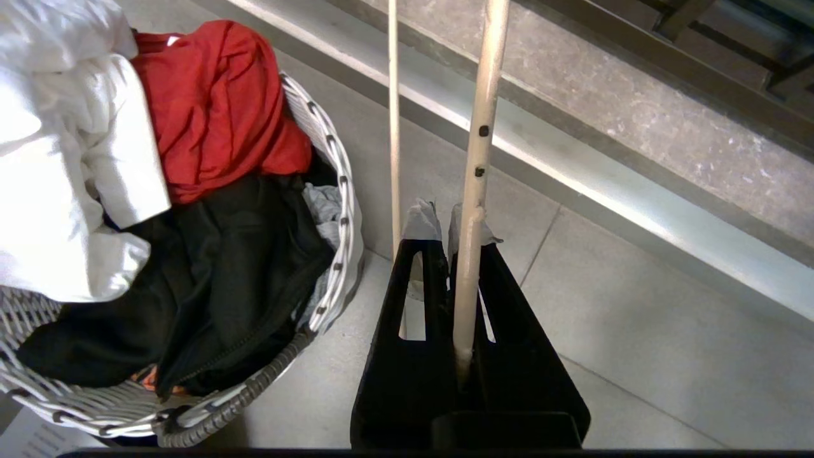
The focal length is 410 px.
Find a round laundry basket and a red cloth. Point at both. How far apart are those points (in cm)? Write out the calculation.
Round laundry basket: at (117, 411), depth ≈ 33.6 cm
Red cloth: at (230, 134), depth ≈ 34.2 cm
Difference across the image ≈ 24.6 cm
Depth difference = 34.2 − 33.6 = 0.6 cm
Total distance = √(difference across the image² + depth difference²) = √(24.6² + 0.6²) = 24.6 cm
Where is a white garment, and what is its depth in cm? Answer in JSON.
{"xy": [77, 138], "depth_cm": 28.5}
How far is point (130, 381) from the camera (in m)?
0.381
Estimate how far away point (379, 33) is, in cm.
54.1
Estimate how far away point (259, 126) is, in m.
0.361
